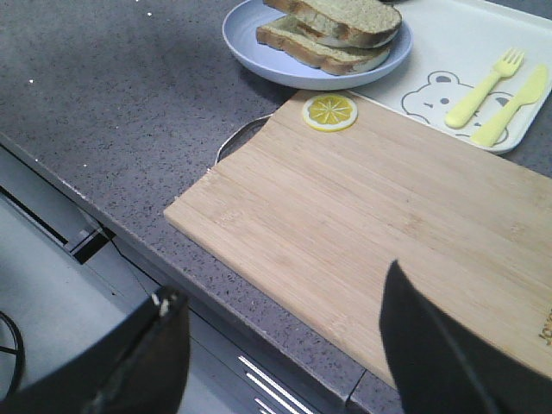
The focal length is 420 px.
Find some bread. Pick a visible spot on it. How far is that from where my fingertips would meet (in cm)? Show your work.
Where the fingertips would meet: at (284, 313), depth ≈ 11.7 cm
Bread: at (280, 34), depth ≈ 50.2 cm
Ahead = object depth - fingertip depth = 50.2 - 11.7 = 38.5 cm
Right of the fingertips ≈ 0.6 cm
Down from the fingertips ≈ -22.4 cm
Distance = sqrt(ahead^2 + right^2 + down^2) = sqrt(38.5^2 + 0.6^2 + (-22.4)^2) = 44.5 cm
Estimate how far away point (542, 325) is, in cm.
30.7
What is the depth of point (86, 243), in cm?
63.3
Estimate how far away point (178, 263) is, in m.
0.368
